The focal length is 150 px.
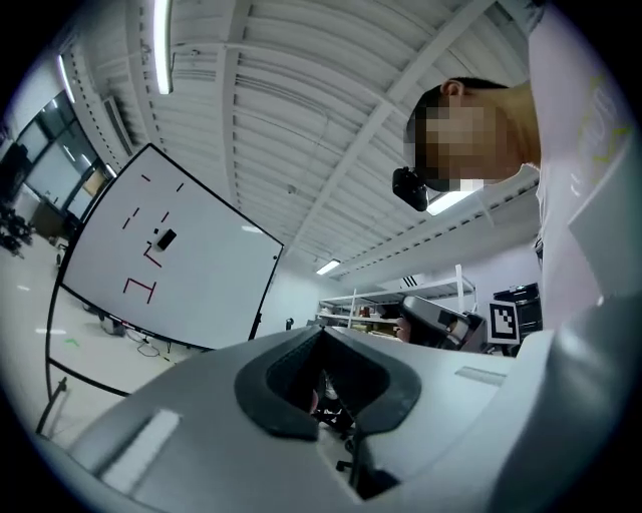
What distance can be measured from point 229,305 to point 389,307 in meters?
3.178

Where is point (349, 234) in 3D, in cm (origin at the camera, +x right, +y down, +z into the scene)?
(55.9, -39.1, 303.1)

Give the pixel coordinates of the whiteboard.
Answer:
(172, 262)

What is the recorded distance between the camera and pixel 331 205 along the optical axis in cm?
242.3

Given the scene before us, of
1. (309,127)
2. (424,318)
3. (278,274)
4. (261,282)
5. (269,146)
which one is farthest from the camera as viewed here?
(278,274)

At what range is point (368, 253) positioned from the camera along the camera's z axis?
3.400 m

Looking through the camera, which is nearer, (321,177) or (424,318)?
(424,318)

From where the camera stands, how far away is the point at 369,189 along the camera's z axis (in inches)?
76.20

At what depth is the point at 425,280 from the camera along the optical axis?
13.989 ft

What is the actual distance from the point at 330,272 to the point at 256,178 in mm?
3417

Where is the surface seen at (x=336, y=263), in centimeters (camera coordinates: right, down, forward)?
(31.1, 19.5, 324.4)

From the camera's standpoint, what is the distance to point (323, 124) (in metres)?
1.299

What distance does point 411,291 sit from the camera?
6.483ft

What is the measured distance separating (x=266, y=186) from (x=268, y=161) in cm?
52.5

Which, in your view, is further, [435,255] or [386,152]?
[435,255]

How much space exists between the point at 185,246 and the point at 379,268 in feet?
12.191

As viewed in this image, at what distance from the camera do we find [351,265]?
3.981m

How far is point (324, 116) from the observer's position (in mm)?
1218
